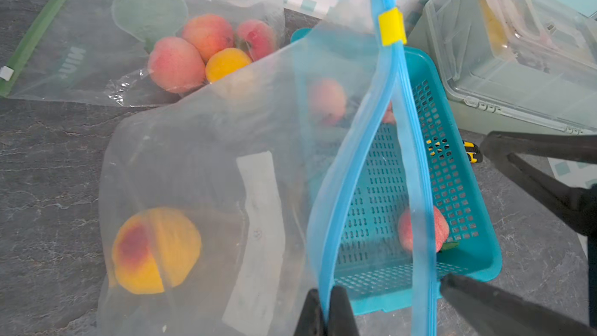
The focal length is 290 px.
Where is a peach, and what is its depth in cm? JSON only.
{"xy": [173, 63], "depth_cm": 37.4}
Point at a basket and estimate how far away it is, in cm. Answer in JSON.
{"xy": [469, 255], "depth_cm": 40.8}
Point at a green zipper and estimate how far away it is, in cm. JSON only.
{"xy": [16, 63], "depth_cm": 35.2}
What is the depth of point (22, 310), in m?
0.27
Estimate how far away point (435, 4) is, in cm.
56.4
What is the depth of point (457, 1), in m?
0.52
